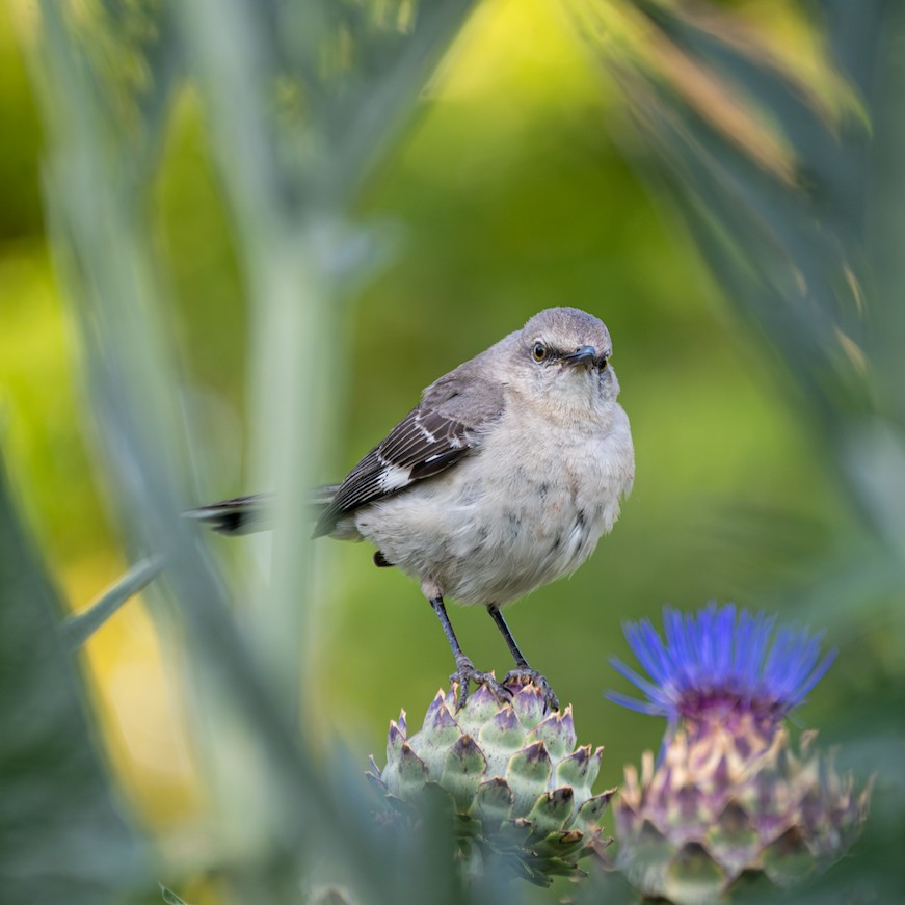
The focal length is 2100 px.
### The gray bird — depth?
approximately 68.1 centimetres

